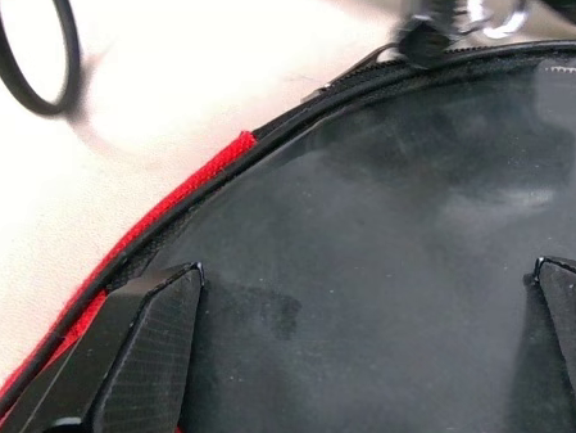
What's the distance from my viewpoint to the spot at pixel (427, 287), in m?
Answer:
0.103 m
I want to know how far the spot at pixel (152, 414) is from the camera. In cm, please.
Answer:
7.2 cm
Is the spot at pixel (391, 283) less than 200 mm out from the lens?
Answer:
yep
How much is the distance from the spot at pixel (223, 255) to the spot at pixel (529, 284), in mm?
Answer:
65 mm
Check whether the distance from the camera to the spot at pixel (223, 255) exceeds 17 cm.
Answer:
nope
